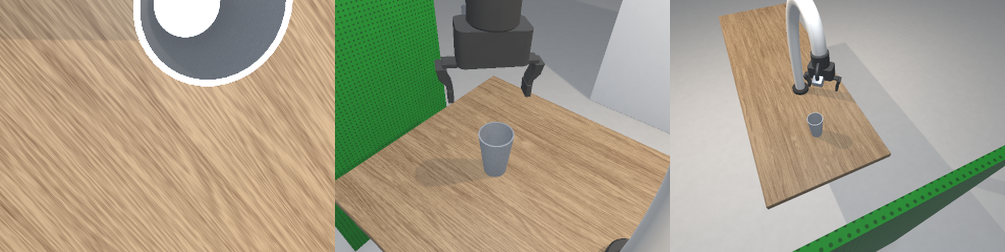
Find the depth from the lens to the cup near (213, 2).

~318 mm

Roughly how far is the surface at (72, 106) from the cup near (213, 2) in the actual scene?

~122 mm

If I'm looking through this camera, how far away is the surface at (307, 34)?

~332 mm

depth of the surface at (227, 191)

~361 mm

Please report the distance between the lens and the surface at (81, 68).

~327 mm

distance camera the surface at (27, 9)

~313 mm

